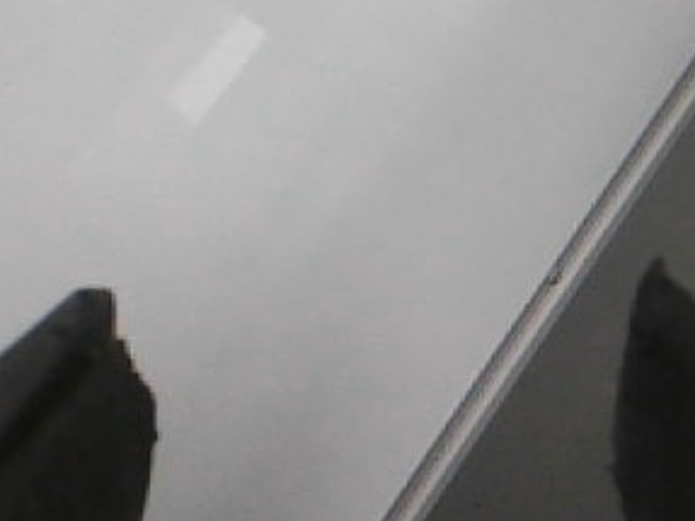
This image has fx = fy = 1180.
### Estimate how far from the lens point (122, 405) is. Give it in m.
0.112 metres.

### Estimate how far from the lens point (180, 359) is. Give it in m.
0.326 metres.

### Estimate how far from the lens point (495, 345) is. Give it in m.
0.410 metres.

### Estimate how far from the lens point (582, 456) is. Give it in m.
1.101 metres.

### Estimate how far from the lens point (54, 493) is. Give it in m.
0.094 metres.

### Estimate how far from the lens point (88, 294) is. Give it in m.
0.112 metres.

